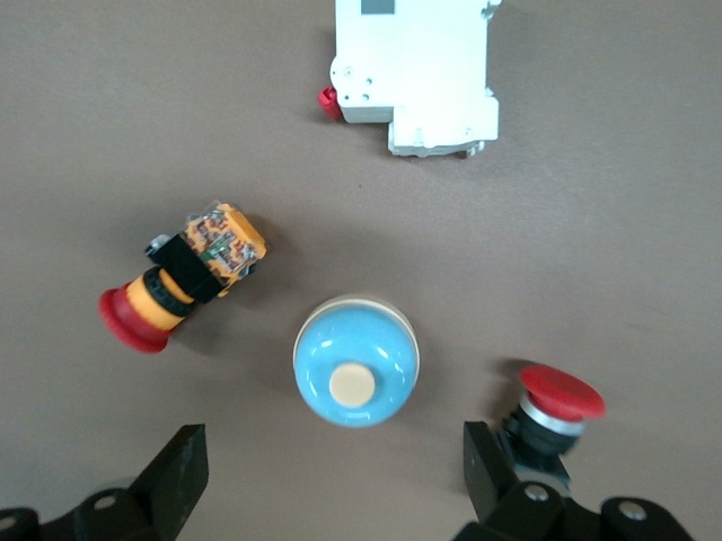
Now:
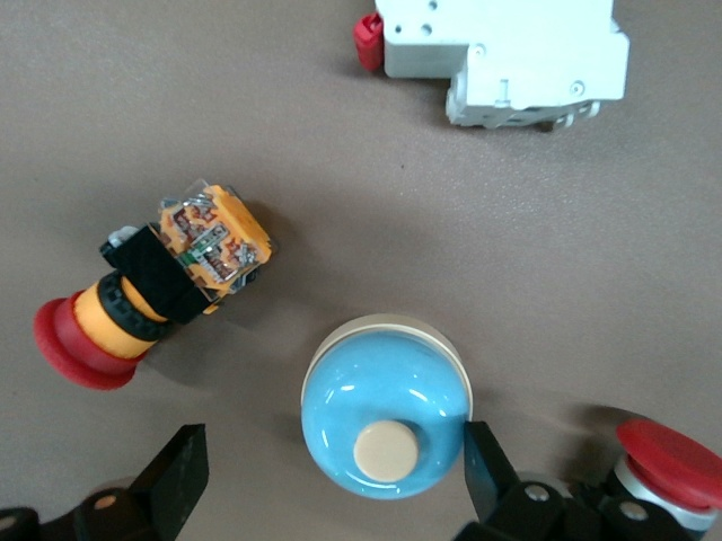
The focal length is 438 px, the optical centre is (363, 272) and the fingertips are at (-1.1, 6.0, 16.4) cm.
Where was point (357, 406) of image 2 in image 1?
[333, 356]
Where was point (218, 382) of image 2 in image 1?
[229, 350]
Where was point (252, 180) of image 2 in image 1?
[250, 199]
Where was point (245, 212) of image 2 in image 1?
[246, 222]
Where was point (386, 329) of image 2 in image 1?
[354, 304]
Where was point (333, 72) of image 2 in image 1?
[308, 120]
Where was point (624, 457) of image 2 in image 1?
[525, 392]
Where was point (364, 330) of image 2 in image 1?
[338, 305]
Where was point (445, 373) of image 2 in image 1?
[395, 333]
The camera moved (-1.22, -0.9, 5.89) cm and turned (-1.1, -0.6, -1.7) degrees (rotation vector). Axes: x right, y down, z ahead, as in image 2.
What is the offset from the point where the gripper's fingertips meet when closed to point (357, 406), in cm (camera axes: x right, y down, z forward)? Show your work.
Same point in image 1: (333, 356)
Lens distortion: small
Corrected for the turn = (333, 356) rotated by (1.1, 0.6, 1.7) degrees = (335, 346)
Shift in y = 346 - 406 = -60 px
Pixels from centre = 346 - 272 = 74 px
Depth = (focal length × move down - pixels from centre × move ahead) / shift = (438 × (-0.9) - 74 × 5.89) / (-60) = (-394.2 - 435.86) / (-60) = -830.06 / (-60) = 13.8 cm
Right of the camera = (x - centre x) × depth / focal length = (357 - 363) × 13.8 / 438 = -0.2 cm
Down from the camera = (y - centre y) × depth / focal length = (406 - 272) × 13.8 / 438 = 4.2 cm
From the fingertips = (right, down, depth) - fingertips = (-0.2, 4.2, 13.8) - (-1.1, 6.0, 16.4) = (0.9, -1.8, -2.6) cm
Between the fingers? no
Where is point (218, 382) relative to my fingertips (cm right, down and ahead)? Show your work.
Same point in image 1: (229, 350)
Lens distortion: small
Corrected for the turn = (229, 350) rotated by (1.1, 0.6, 1.7) degrees = (232, 337)
Shift in y = 337 - 382 = -45 px
Pixels from centre = 337 - 272 = 65 px
Depth = (focal length × move down - pixels from centre × move ahead) / shift = (438 × (-0.9) - 65 × 5.89) / (-45) = (-394.2 - 382.85) / (-45) = -777.05 / (-45) = 17.3 cm
Right of the camera = (x - centre x) × depth / focal length = (218 - 363) × 17.3 / 438 = -5.7 cm
Down from the camera = (y - centre y) × depth / focal length = (382 - 272) × 17.3 / 438 = 4.3 cm
From the fingertips = (right, down, depth) - fingertips = (-5.7, 4.3, 17.3) - (-1.1, 6.0, 16.4) = (-4.6, -1.7, 0.9) cm
Between the fingers? maybe
